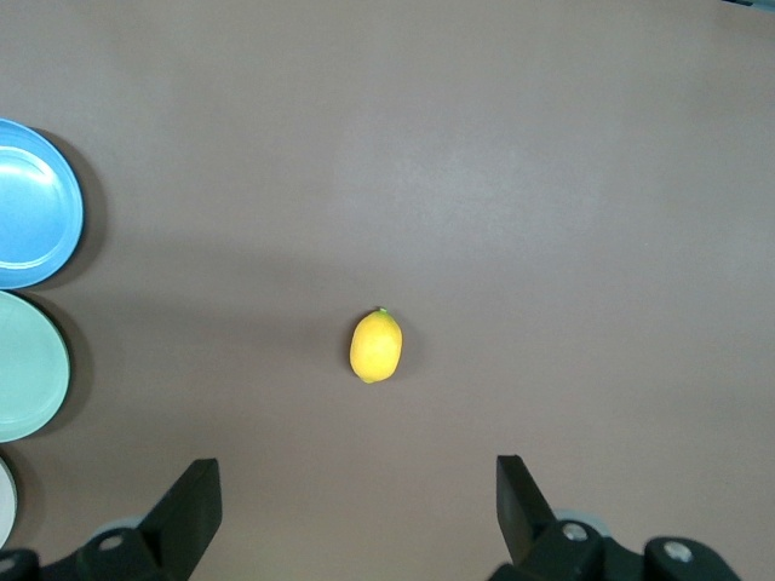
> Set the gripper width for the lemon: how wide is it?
0.060 meters.
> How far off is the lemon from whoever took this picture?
0.554 meters.
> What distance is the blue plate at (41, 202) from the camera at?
0.554 meters.
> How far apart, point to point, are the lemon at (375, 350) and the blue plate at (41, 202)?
0.436 meters.
